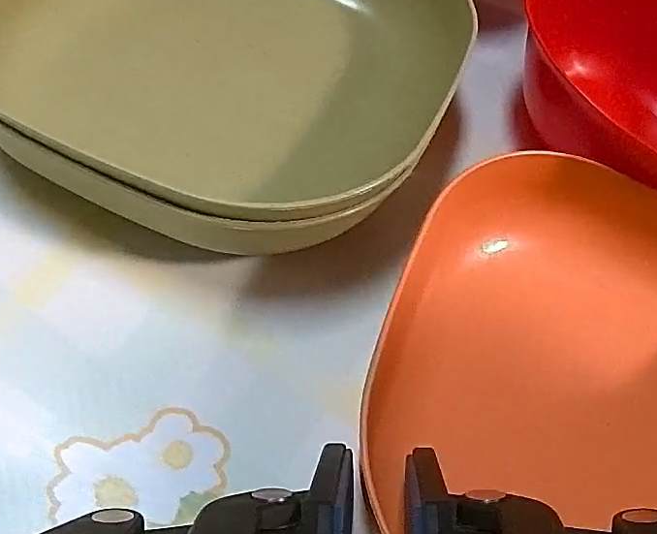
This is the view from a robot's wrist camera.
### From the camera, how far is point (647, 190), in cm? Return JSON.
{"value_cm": 20}

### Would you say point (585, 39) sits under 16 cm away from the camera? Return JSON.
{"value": false}

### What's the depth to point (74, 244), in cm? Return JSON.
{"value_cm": 20}

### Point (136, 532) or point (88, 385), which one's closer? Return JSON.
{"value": "point (136, 532)"}

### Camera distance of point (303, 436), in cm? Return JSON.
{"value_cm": 18}

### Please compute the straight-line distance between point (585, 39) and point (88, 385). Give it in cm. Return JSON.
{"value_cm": 22}

